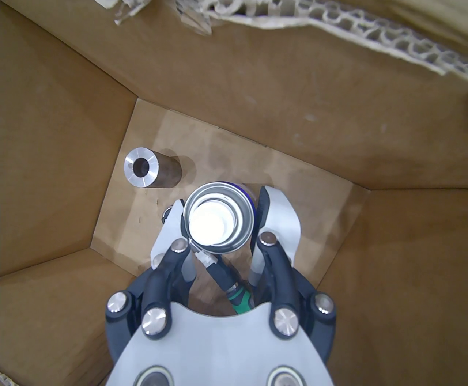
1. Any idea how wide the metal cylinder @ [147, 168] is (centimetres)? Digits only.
3
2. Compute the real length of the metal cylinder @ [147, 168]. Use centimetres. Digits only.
6
